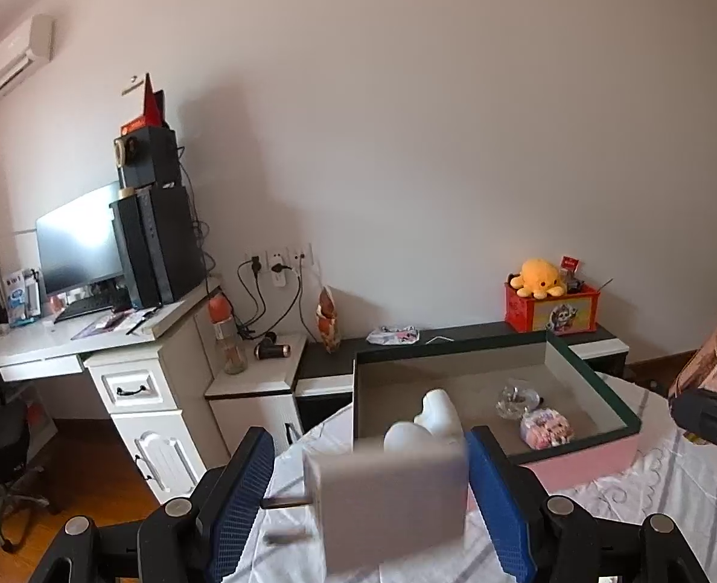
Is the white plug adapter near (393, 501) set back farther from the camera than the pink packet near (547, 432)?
No.
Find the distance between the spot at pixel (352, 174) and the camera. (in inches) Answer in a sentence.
The camera sees the spot at pixel (352, 174) at a depth of 49.9 inches.
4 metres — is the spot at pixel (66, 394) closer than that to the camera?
Yes.
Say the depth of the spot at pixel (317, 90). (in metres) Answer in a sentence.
The distance between the lens and the spot at pixel (317, 90) is 1.186 metres.
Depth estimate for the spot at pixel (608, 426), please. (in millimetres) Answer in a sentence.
The distance from the camera to the spot at pixel (608, 426) is 309 millimetres.
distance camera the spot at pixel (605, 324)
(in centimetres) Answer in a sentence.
From the viewpoint of this photo, the spot at pixel (605, 324) is 141.5 centimetres away.
